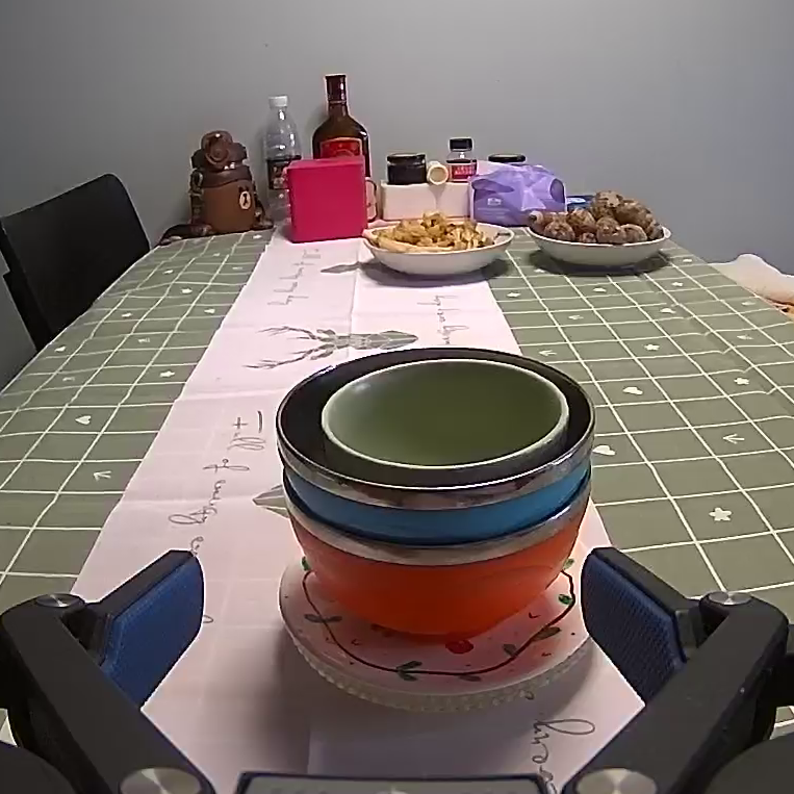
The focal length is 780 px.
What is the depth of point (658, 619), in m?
0.11
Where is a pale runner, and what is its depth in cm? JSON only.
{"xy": [239, 703], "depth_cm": 31.3}
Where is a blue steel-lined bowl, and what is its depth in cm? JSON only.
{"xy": [373, 520], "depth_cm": 26.9}
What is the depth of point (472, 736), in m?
0.29
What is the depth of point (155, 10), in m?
1.24
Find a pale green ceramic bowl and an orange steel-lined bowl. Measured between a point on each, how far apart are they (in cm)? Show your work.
Pale green ceramic bowl: pixel (425, 421), depth ≈ 32.1 cm
Orange steel-lined bowl: pixel (459, 600), depth ≈ 28.4 cm
Offset across the image ≈ 6.7 cm
Depth offset = 32.1 - 28.4 = 3.7 cm
Total distance = √(offset across the image² + depth offset²) = √(6.7² + 3.7²) = 7.7 cm
